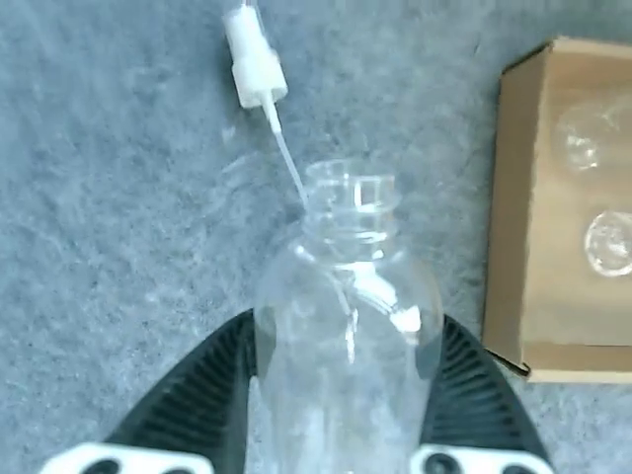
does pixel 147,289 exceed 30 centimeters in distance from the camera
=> No.
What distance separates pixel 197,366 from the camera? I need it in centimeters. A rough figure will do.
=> Approx. 10 centimeters.
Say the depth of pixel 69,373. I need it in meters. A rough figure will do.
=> Approx. 0.21 meters.
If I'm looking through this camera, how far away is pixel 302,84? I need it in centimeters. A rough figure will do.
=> Approx. 23 centimeters.
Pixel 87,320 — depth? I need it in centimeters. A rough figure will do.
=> Approx. 21 centimeters.
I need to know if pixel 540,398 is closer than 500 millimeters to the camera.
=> Yes.
